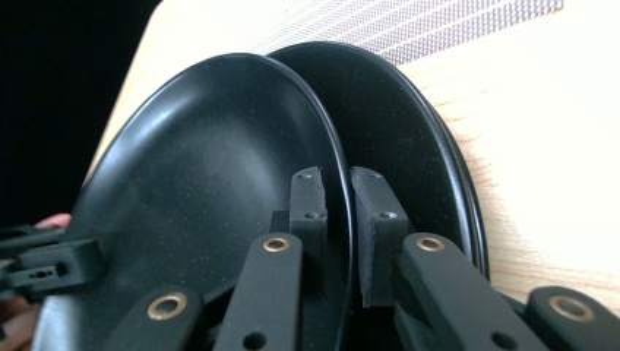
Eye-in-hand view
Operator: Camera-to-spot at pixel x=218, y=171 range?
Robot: 18.7 centimeters
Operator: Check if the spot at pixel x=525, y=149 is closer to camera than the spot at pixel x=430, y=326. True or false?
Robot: false
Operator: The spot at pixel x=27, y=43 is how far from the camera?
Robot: 73.7 centimeters
